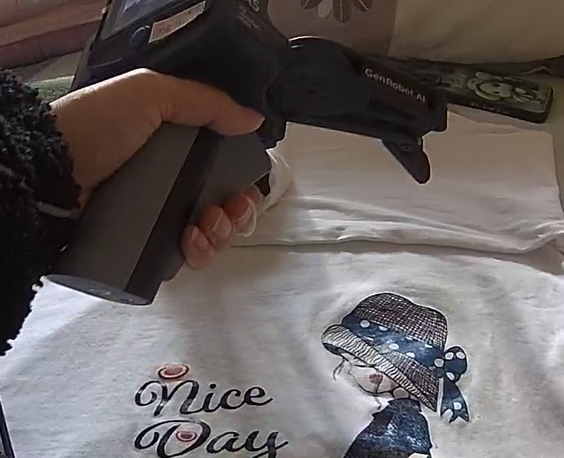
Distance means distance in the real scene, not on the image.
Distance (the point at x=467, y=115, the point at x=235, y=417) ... 370 mm.
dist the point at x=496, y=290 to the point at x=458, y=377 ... 65 mm.
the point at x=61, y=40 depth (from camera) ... 911 mm.
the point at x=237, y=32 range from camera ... 226 mm.
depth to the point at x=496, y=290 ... 294 mm.
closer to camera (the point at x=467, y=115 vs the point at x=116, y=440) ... The point at x=116, y=440.
